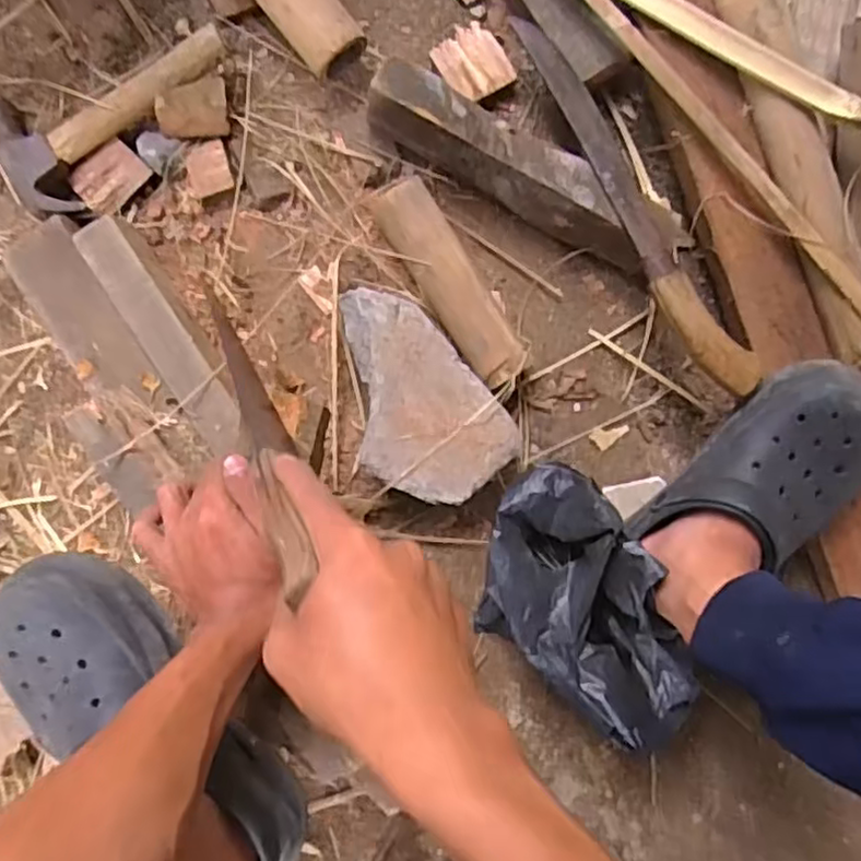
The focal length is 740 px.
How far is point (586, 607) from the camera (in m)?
0.533
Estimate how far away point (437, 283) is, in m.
0.607
